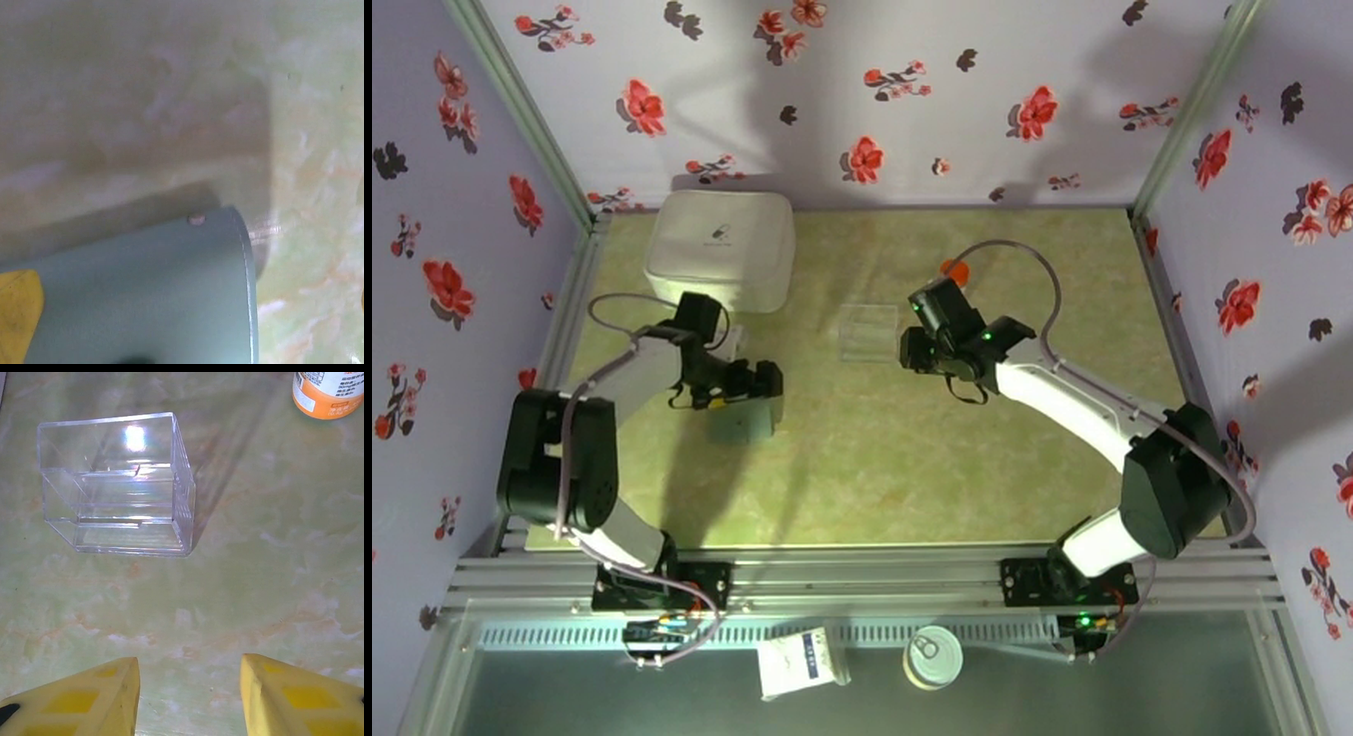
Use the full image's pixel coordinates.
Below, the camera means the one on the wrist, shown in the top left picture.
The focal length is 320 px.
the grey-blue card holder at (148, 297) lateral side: left
